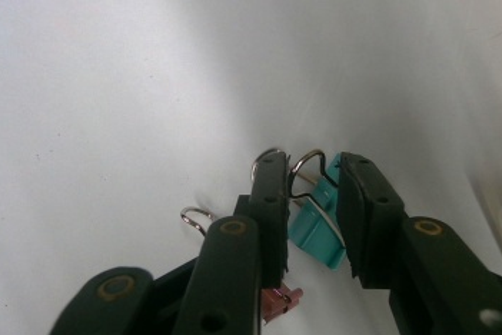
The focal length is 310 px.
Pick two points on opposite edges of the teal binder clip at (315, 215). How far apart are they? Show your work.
Physical size: about 4.6 cm
Edges: (311, 151), (318, 259)
Apparent size = sqrt((318 - 311)^2 + (259 - 151)^2) = 108 px
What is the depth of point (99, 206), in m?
0.134
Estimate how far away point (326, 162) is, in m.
0.138
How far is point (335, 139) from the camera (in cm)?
13.7
